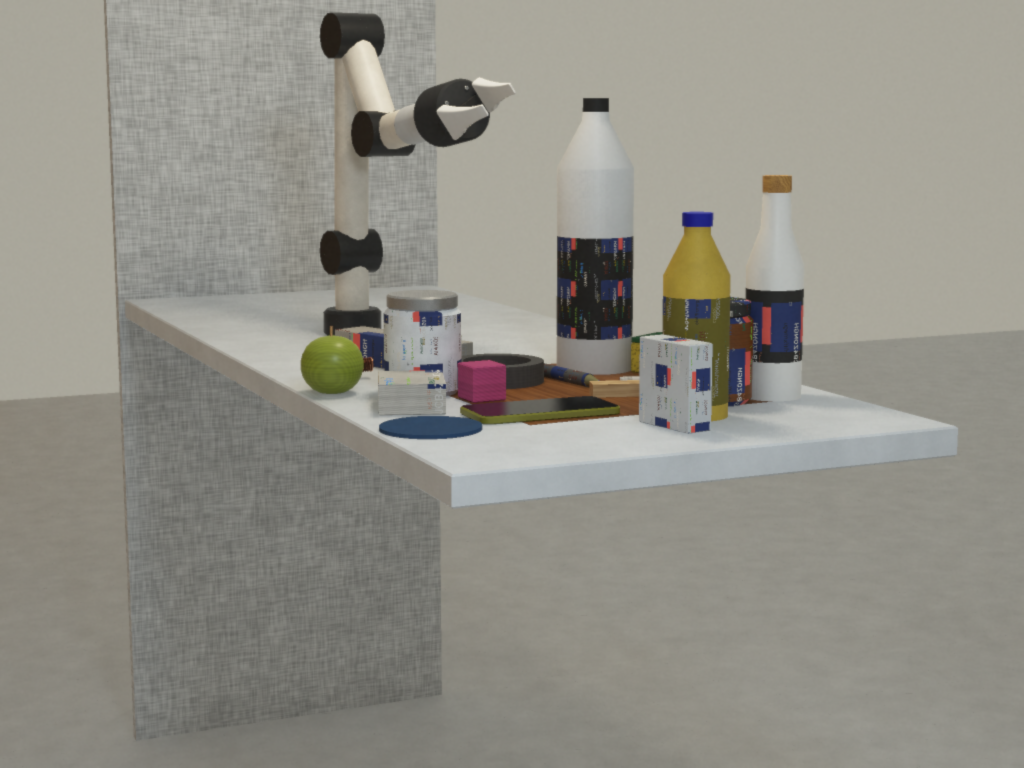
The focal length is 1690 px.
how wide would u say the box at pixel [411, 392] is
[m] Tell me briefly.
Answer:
Approximately 0.07 m.
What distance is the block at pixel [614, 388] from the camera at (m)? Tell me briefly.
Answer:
1.78 m, roughly.
